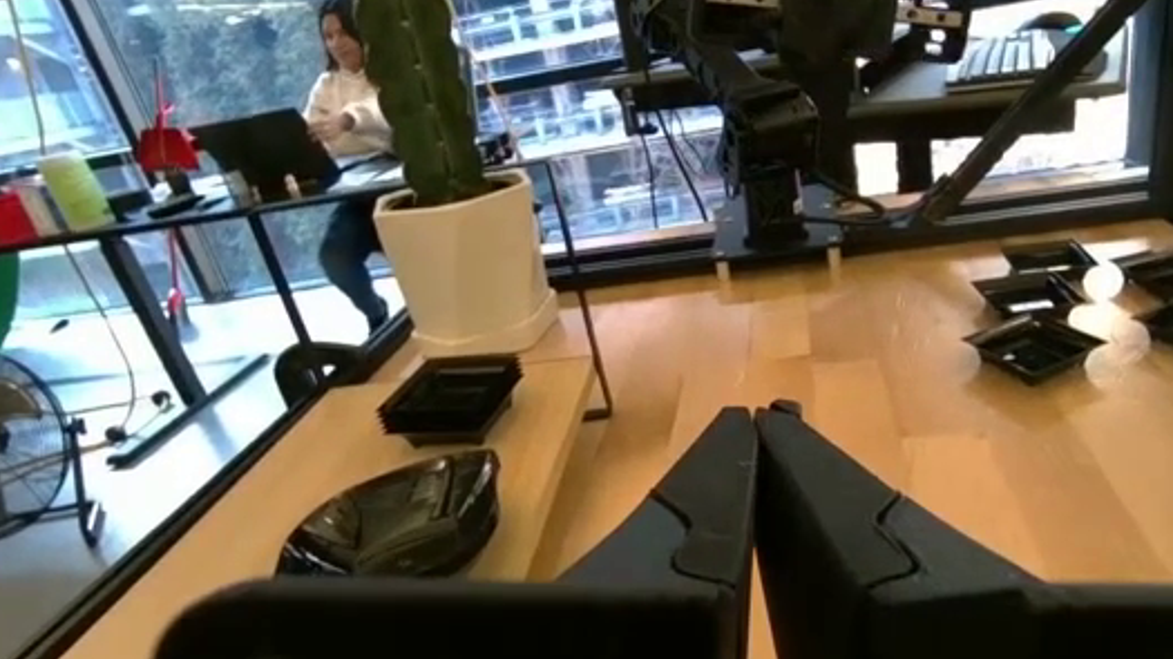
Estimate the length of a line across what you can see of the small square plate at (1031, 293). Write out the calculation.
Real size ~ 7.2 cm
Edge pixels: (983, 298), (1081, 290)
Apparent size = sqrt((1081 - 983)**2 + (298 - 290)**2) = 98 px
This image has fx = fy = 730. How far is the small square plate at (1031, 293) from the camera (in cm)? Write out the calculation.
Depth = focal length * real size / apparent size = 730 * 7.2 / 98 = 53.6 cm
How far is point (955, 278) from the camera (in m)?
0.638
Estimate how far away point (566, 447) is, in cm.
41.1
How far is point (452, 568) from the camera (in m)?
0.303
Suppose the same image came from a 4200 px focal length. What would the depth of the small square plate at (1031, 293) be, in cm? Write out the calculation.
Depth = focal length * real size / apparent size = 4200 * 7.2 / 98 = 308.6 cm
